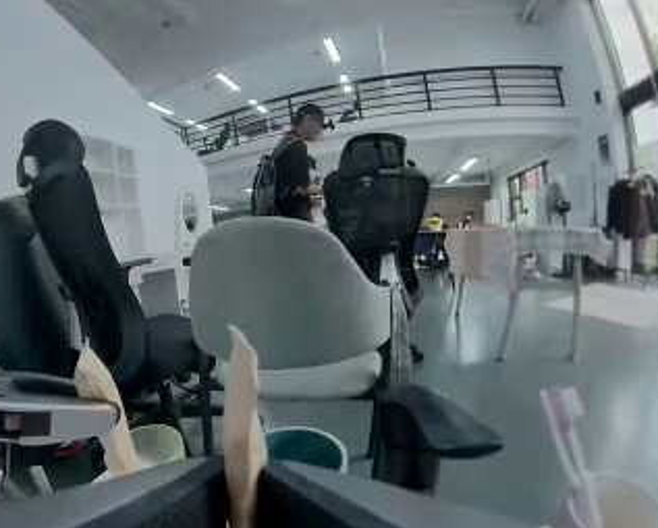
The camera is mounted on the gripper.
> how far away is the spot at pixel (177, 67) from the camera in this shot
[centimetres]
About 556.8 centimetres from the camera.
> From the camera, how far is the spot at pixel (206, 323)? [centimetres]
The spot at pixel (206, 323) sits about 57.3 centimetres away.
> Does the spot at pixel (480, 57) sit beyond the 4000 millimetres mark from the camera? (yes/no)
yes
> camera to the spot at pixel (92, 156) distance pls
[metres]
I'd say 2.213 metres.
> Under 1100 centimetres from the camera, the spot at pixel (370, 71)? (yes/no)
yes
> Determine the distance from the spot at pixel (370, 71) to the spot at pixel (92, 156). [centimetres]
I'd say 622.8 centimetres.
